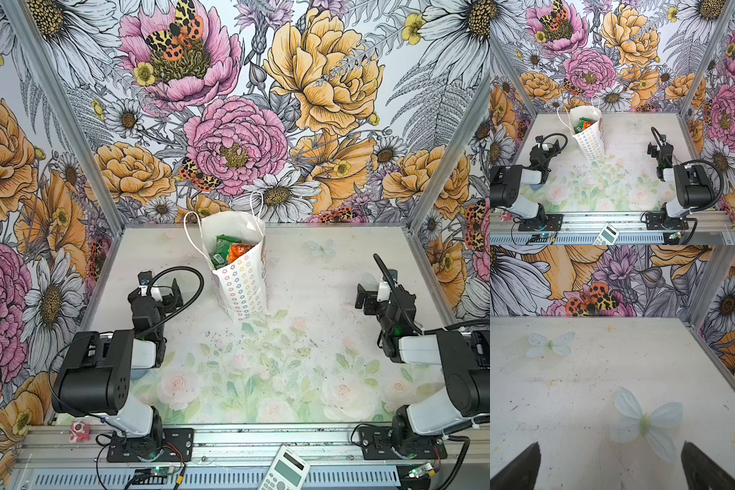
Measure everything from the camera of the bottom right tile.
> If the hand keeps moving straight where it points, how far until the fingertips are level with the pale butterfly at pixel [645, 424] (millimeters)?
84 millimeters
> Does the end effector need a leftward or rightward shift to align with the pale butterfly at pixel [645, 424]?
right
